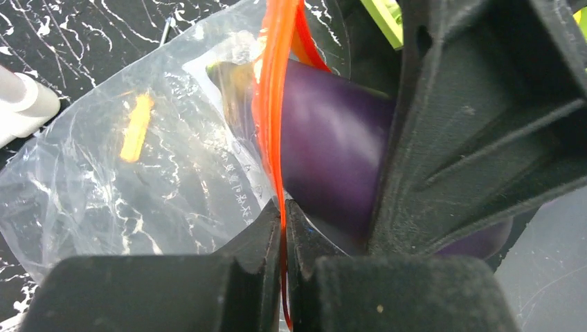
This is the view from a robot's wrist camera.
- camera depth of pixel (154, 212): 30.7 cm
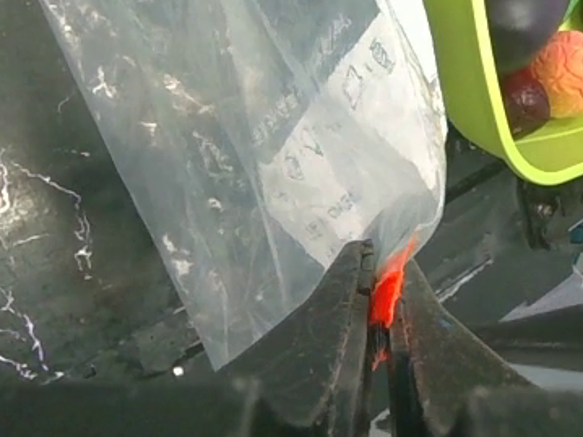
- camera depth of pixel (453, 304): 52.6 cm
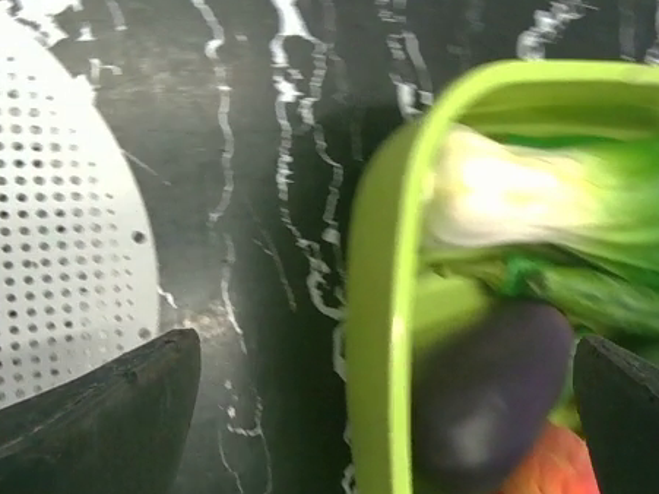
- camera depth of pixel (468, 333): 29.1 cm
